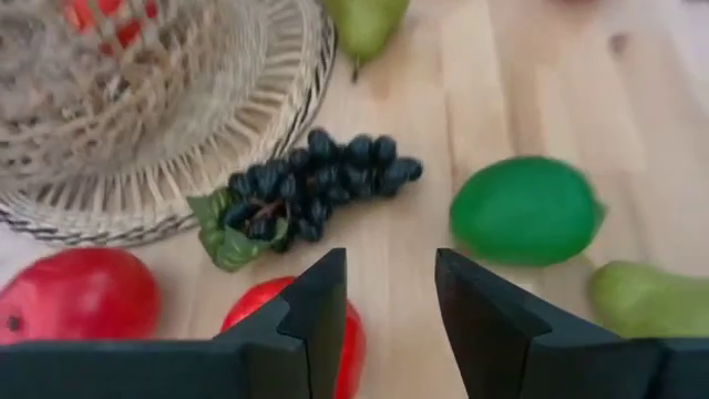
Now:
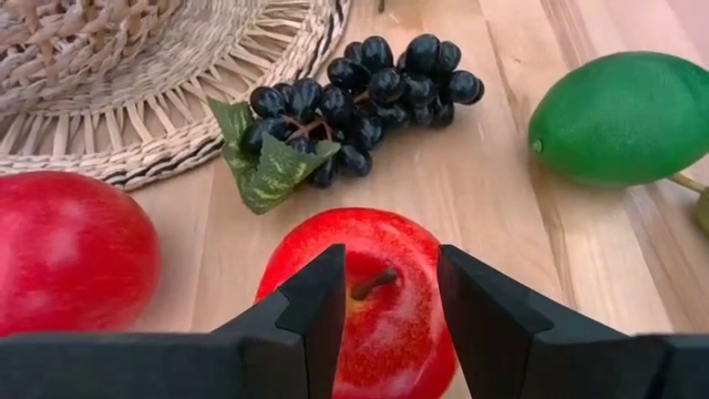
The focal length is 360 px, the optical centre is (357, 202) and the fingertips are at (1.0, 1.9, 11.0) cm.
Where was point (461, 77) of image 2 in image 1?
[392, 169]
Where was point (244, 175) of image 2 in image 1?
[221, 244]
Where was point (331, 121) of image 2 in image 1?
[290, 200]
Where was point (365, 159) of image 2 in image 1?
[316, 229]
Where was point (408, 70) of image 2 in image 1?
[349, 162]
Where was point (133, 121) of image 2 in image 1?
[150, 184]
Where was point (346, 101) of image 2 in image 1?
[297, 188]
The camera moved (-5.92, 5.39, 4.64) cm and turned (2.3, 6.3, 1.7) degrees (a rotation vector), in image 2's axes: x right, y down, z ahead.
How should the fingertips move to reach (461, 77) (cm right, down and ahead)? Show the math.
Match in image 1: (392, 169)
Lens distortion: small
With the camera's turn undone = (392, 169) rotated by (-2.3, -6.3, -1.7) degrees = (351, 183)
Shift in x = 351 - 461 = -110 px
Pixels from centre = 351 - 357 = -6 px
Depth = (focal length * move right - pixels from centre * move ahead) / shift = (360 * (-5.92) - (-6) * 4.64) / (-110) = (-2131.2 - (-27.84)) / (-110) = -2103.36 / (-110) = 19.1 cm
Right of the camera = (x - centre x) * depth / focal length = (461 - 357) * 19.1 / 360 = 5.5 cm
Down from the camera = (y - centre y) * depth / focal length = (77 - 202) * 19.1 / 360 = -6.6 cm
Offset = (right, down, depth) - fingertips = (5.5, -6.6, 19.1) - (1.0, 1.9, 11.0) = (4.5, -8.5, 8.1) cm
Is that point where the fingertips would close? no
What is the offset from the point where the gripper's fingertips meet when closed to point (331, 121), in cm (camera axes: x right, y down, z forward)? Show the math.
Match in image 1: (290, 200)
Lens distortion: small
With the camera's turn undone = (290, 200) rotated by (-2.3, -6.3, -1.7) degrees = (248, 217)
Shift in y = 217 - 121 = 96 px
Pixels from centre = 217 - 202 = 15 px
Depth = (focal length * move down - pixels from centre * move ahead) / shift = (360 * 5.39 - 15 * 4.64) / 96 = (1940.4 - 69.6) / 96 = 1870.8 / 96 = 19.5 cm
Right of the camera = (x - centre x) * depth / focal length = (331 - 357) * 19.5 / 360 = -1.4 cm
Down from the camera = (y - centre y) * depth / focal length = (121 - 202) * 19.5 / 360 = -4.4 cm
Offset = (right, down, depth) - fingertips = (-1.4, -4.4, 19.5) - (1.0, 1.9, 11.0) = (-2.4, -6.3, 8.5) cm
Is that point where the fingertips would close? no
